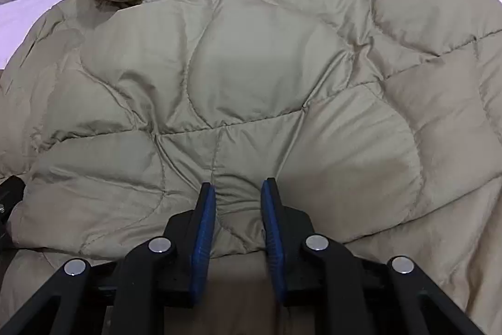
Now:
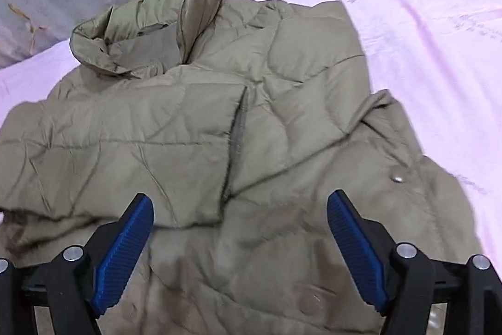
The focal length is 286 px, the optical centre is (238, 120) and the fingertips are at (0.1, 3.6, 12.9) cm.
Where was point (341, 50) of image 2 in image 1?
[491, 14]
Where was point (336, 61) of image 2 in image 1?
[487, 31]
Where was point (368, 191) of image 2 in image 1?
out of view
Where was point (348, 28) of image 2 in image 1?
out of view
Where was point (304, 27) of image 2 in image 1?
out of view
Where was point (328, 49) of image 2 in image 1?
[473, 9]
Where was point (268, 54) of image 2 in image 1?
[372, 2]
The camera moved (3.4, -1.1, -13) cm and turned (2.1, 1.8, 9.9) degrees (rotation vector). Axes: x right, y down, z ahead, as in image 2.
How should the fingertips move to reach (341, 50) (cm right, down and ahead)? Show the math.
In image 1: (491, 14)
Lens distortion: too large to triangulate
Depth by eye ≈ 23.6 cm
Right of the camera ≈ 9.0 cm
Down from the camera ≈ -6.2 cm
From the fingertips = (right, down, depth) − fingertips = (9.0, -6.2, 23.6) − (0.1, 3.6, 12.9) = (8.9, -9.8, 10.7) cm
Would closing now pinch that exact spot? no
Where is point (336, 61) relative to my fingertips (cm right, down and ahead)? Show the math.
In image 1: (487, 31)
Lens distortion: too large to triangulate
Depth by eye ≈ 23.0 cm
Right of the camera ≈ 8.3 cm
Down from the camera ≈ -5.0 cm
From the fingertips = (right, down, depth) − fingertips = (8.3, -5.0, 23.0) − (0.1, 3.6, 12.9) = (8.2, -8.6, 10.1) cm
Would closing now pinch that exact spot? no
